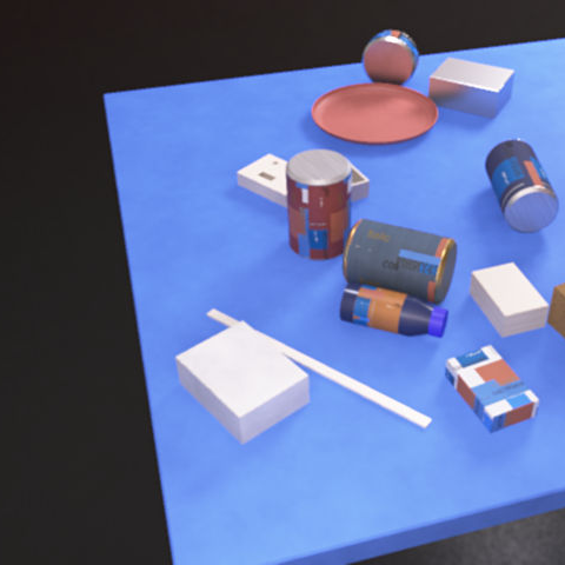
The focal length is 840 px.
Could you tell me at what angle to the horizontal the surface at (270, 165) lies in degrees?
About 2 deg.
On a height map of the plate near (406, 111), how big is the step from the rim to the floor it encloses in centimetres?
About 1 centimetre.
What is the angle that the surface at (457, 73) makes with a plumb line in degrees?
About 90 deg.
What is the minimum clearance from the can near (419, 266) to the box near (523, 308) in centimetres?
About 2 centimetres.
